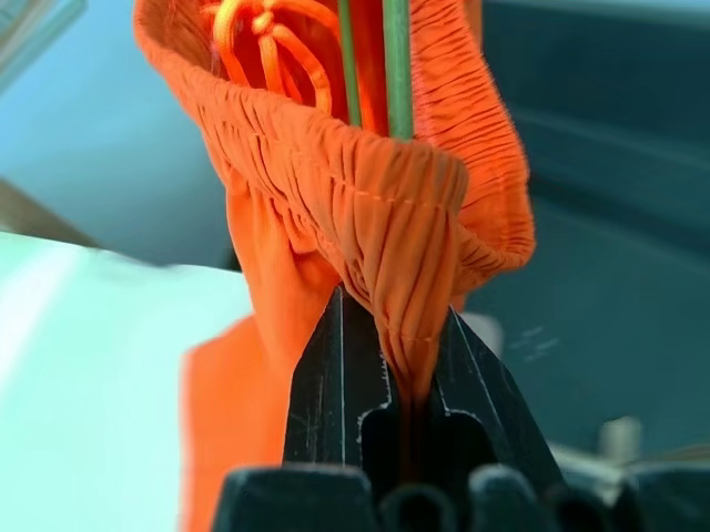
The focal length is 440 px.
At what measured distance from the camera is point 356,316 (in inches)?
2.77

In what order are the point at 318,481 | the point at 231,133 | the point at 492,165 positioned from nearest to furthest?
the point at 318,481
the point at 231,133
the point at 492,165

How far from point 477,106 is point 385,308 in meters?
0.10

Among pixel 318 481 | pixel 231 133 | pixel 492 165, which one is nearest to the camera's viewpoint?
pixel 318 481

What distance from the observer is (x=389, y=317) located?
64 mm

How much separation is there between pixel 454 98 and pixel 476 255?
8.3 cm

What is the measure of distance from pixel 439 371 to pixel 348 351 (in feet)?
0.04

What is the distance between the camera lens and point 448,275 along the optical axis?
63 mm

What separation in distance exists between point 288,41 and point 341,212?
0.08m

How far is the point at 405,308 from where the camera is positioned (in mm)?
63

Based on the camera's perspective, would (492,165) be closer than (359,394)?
No

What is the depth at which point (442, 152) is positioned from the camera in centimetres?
5.7

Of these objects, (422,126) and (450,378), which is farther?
(422,126)

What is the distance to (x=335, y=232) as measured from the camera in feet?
0.21

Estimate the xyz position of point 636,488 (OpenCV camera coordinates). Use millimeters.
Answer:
(30, 24, 45)

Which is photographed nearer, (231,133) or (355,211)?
(355,211)

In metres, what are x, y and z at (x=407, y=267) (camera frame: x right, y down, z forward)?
(0.008, 0.001, 0.061)

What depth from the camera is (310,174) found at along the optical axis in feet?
0.21

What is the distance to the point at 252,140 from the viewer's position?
0.08 metres

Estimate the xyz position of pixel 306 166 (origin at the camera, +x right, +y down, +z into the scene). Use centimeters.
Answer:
(-0.6, -1.5, 6.6)

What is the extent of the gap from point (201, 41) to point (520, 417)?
4.89 inches

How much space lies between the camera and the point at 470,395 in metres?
0.06
